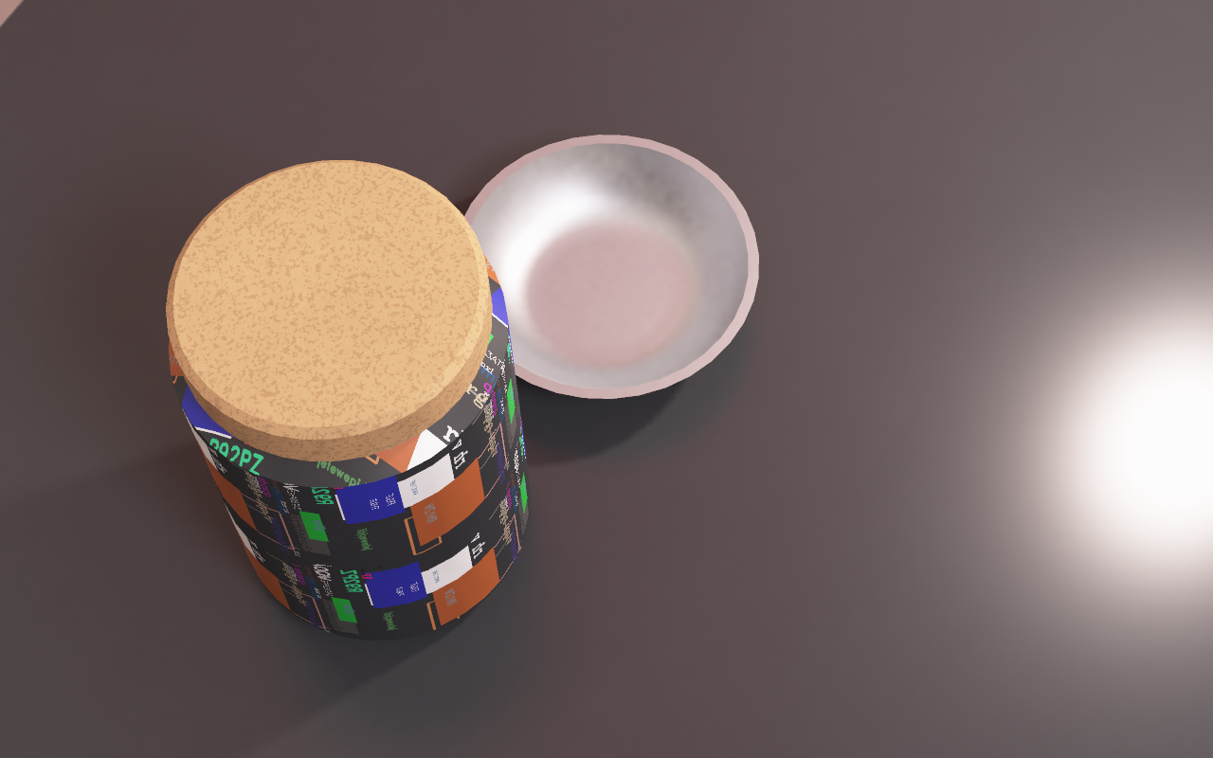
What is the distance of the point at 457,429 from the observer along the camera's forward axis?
18.69 inches

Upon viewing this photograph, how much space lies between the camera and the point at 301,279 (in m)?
0.47

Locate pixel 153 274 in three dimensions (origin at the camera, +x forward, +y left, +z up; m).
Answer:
(0.616, 0.133, 0.031)

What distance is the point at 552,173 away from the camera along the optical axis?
2.006 feet

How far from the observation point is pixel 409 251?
1.558ft

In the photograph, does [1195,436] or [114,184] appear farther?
[114,184]

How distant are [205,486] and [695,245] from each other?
0.16 metres

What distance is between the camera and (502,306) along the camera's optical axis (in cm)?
49.0

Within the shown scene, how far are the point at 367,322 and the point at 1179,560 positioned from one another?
23.9cm

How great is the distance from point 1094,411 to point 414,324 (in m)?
0.22

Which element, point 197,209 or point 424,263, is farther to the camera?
point 197,209

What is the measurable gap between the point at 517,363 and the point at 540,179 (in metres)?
0.06

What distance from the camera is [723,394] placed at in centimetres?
59.3

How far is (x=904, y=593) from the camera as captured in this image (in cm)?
56.4

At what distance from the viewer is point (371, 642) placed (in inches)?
22.08

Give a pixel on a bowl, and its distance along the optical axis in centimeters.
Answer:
(616, 263), 60.9 centimeters

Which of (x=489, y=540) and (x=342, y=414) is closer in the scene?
(x=342, y=414)

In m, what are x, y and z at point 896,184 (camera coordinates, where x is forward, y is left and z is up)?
(0.625, -0.086, 0.058)
